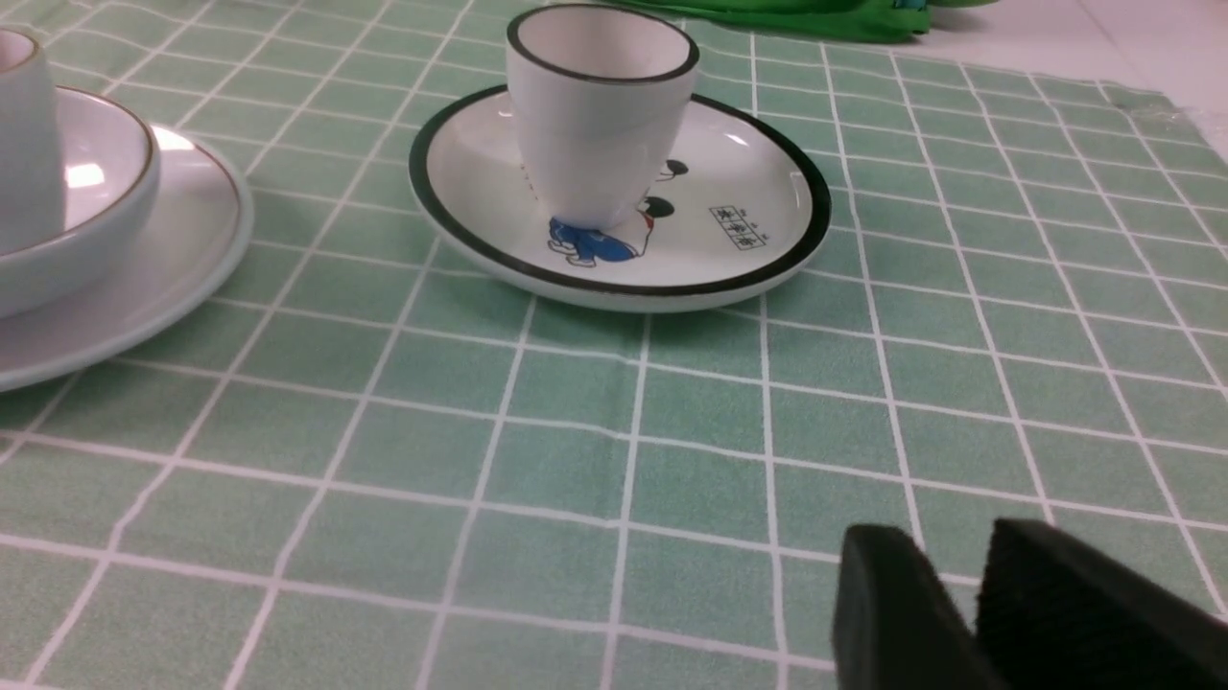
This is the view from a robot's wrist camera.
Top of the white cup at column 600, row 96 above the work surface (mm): 86
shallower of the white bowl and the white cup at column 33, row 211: white cup
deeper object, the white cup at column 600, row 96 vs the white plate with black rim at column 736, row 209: white plate with black rim
